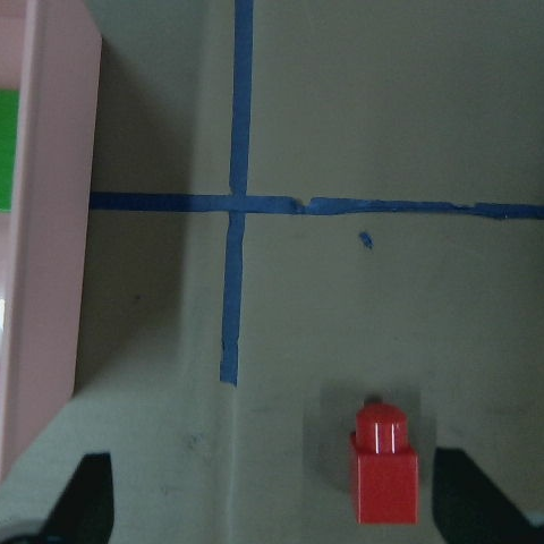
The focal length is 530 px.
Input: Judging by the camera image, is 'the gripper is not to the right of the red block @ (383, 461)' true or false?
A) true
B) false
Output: A
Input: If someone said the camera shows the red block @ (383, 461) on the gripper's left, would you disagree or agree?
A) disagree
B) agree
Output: A
